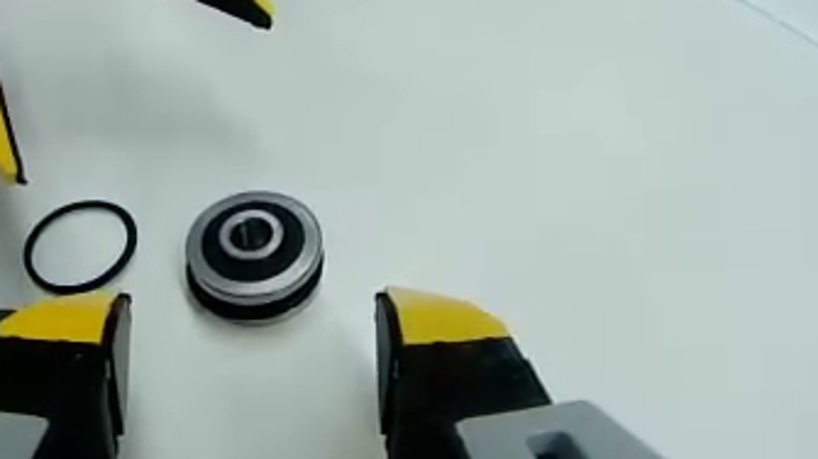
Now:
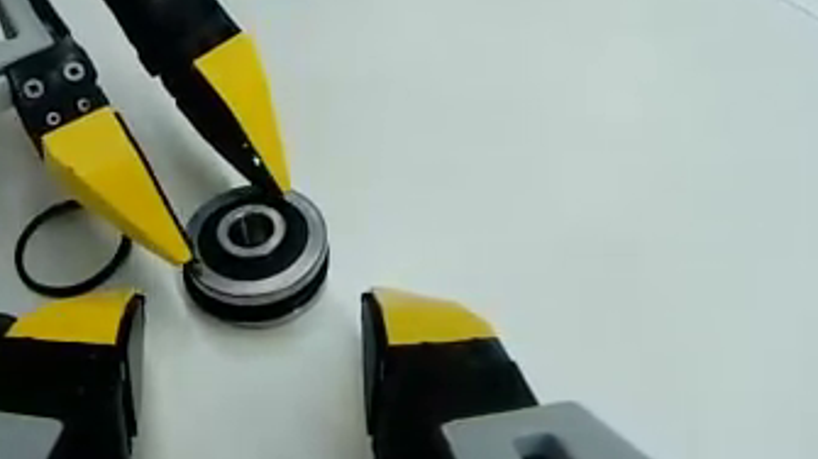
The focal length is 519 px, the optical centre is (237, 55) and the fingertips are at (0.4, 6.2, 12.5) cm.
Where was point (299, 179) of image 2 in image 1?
[295, 186]
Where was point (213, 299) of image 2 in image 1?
[214, 298]
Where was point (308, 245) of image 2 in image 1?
[304, 249]
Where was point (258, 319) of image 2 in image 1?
[255, 318]
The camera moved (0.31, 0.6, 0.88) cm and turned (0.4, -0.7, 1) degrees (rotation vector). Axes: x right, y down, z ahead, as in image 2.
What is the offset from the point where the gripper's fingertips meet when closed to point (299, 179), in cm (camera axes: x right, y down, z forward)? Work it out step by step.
In image 1: (295, 186)
Lens distortion: small
Corrected for the turn = (295, 186) rotated by (-0.4, 0.7, -1) degrees = (304, 189)
Disparity in y = 189 − 179 = 10 px
Pixels from centre = 189 − 55 = 134 px
Depth = (focal length × move down − pixels from centre × move ahead) / disparity = (519 × 0.6 − 134 × 0.88) / 10 = (311.4 − 117.92) / 10 = 193.48 / 10 = 19.3 cm
Right of the camera = (x − centre x) × depth / focal length = (299 − 237) × 19.3 / 519 = 2.3 cm
Down from the camera = (y − centre y) × depth / focal length = (179 − 55) × 19.3 / 519 = 4.6 cm
From the fingertips = (right, down, depth) − fingertips = (2.3, 4.6, 19.3) − (0.4, 6.2, 12.5) = (1.9, -1.6, 6.8) cm
Between the fingers? no
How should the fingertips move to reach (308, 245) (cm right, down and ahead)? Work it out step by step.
In image 1: (304, 249)
Lens distortion: small
Corrected for the turn = (304, 249) rotated by (-0.4, 0.7, -1) degrees = (314, 252)
Disparity in y = 252 − 245 = 7 px, too small to triangulate
Estimated depth ≈ 13.8 cm
Right of the camera ≈ 2.0 cm
Down from the camera ≈ 5.4 cm
From the fingertips = (right, down, depth) − fingertips = (2.0, 5.4, 13.8) − (0.4, 6.2, 12.5) = (1.6, -0.8, 1.3) cm
Between the fingers? maybe
